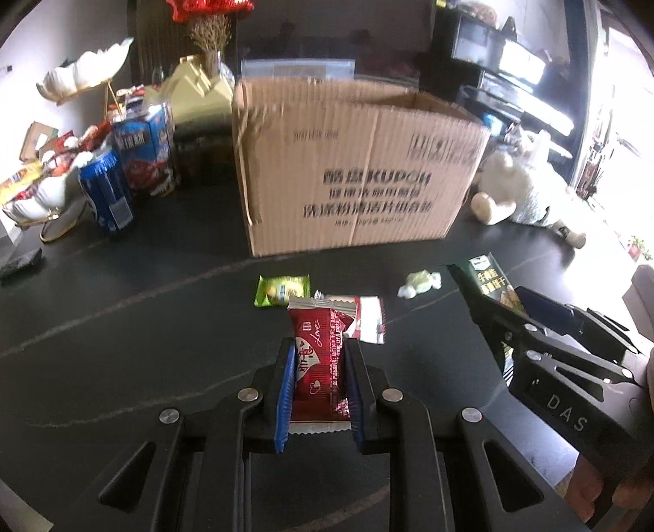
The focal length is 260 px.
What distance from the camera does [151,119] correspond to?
0.806 feet

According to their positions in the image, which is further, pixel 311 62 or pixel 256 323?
pixel 311 62

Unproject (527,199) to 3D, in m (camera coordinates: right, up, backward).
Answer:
(0.327, 0.113, -0.326)

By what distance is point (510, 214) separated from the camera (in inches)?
13.51

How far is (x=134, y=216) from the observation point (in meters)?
0.28

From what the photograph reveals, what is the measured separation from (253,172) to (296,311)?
0.395ft

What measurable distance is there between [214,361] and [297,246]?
0.14 metres

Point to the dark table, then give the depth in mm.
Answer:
(109, 330), 183 mm

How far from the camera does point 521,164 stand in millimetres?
330

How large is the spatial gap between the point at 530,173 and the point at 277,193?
1.320 feet

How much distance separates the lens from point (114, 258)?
24.5cm

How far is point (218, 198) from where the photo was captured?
1.088ft

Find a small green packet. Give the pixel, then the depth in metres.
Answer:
(282, 289), 0.219 metres

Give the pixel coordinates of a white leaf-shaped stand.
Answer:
[83,74]

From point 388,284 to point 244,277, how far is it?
13.9cm

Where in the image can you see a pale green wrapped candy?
(420, 284)

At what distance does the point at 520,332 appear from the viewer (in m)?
0.10

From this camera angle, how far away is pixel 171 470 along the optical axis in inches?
1.59

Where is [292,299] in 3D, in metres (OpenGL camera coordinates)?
(-0.017, -0.017, -0.129)

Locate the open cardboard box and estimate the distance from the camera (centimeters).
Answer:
(353, 177), 21.0 centimeters

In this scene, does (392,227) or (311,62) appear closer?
(392,227)

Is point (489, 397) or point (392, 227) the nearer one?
point (489, 397)

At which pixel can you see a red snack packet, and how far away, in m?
(320, 360), 0.106 m
